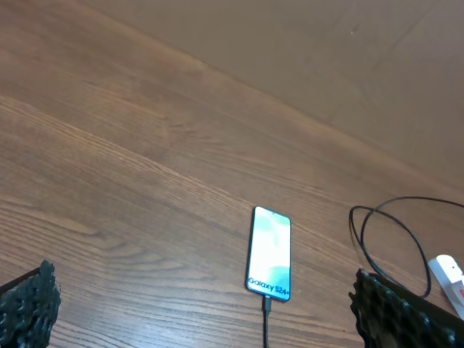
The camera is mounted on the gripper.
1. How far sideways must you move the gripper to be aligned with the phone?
right: 9.6 cm
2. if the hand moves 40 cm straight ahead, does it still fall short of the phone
no
